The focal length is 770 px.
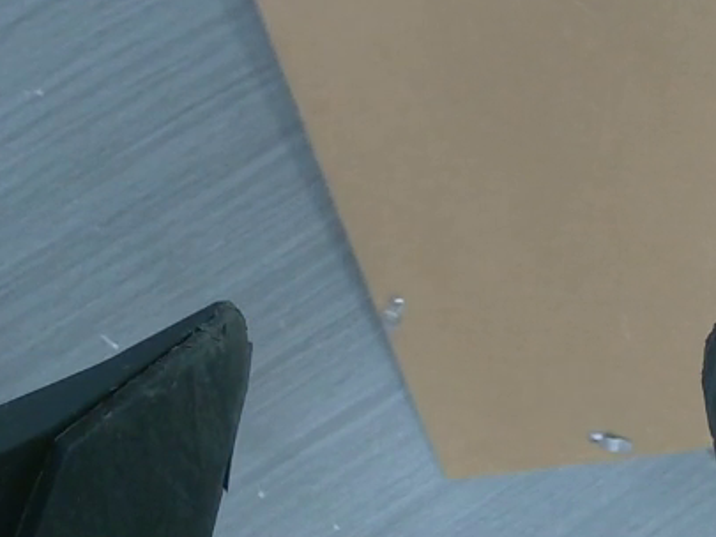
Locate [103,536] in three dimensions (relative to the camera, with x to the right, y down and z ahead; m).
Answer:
(-0.030, 0.033, 0.101)

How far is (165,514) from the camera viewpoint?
0.389 ft

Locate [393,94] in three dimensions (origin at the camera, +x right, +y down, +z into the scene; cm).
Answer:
(1.8, -8.6, 37.6)

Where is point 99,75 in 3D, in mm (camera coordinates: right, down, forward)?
(-142, -109, 456)

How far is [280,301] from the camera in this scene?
1.471ft

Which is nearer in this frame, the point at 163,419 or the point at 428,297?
the point at 163,419

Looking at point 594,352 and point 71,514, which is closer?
point 71,514

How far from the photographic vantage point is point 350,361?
445mm

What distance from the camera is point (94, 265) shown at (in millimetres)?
456

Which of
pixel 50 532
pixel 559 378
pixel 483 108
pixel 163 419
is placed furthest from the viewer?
pixel 559 378

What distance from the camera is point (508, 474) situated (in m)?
0.42

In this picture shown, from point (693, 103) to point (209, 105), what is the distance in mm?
270

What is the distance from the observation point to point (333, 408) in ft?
1.46

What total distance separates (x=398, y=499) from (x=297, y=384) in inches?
3.43

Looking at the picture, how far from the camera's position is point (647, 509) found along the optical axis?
43.1 centimetres

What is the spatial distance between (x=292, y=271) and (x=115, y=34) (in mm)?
167

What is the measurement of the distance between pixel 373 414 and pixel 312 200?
5.00 inches

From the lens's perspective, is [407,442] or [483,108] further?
[407,442]

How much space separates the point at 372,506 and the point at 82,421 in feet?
1.21

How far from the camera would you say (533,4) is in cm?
32.6

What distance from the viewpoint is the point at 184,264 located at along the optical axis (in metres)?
0.45

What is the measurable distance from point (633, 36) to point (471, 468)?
251mm

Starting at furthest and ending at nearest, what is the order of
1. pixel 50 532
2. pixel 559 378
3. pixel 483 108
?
1. pixel 559 378
2. pixel 483 108
3. pixel 50 532
